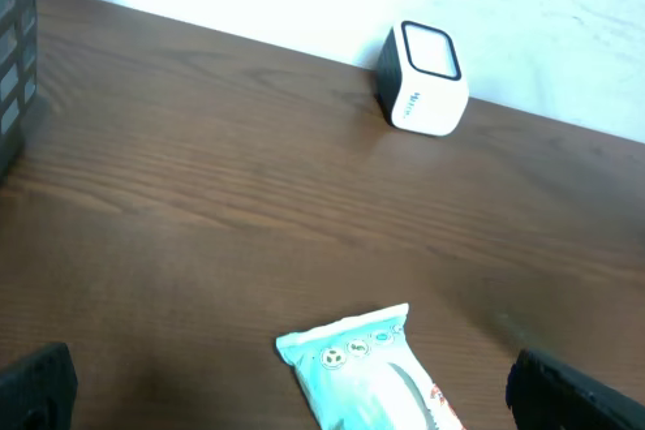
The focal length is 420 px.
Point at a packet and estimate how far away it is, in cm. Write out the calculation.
Location: (385, 413)
Endpoints: (320, 427), (426, 374)
Size in pixels = √((426 − 320)² + (427 − 374)²) = 119 px
True size ≈ 6.2 cm
Distance = focal length × true size ÷ size in pixels = 420 × 6.2 ÷ 119 = 21.9 cm
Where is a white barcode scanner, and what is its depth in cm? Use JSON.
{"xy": [422, 85], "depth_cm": 45.6}
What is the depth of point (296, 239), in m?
0.319
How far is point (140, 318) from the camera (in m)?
0.238
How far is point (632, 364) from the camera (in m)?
0.333
